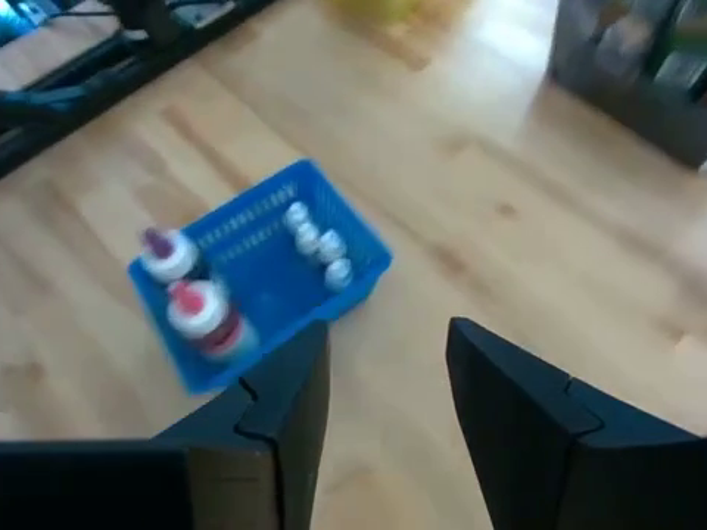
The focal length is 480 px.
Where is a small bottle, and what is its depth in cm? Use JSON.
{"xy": [206, 318], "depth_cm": 27.0}
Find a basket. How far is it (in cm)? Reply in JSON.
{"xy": [283, 299], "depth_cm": 37.3}
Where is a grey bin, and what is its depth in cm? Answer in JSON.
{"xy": [701, 133], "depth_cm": 36.2}
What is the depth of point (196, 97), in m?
0.492
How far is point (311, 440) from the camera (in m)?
0.081
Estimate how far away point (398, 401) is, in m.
0.331
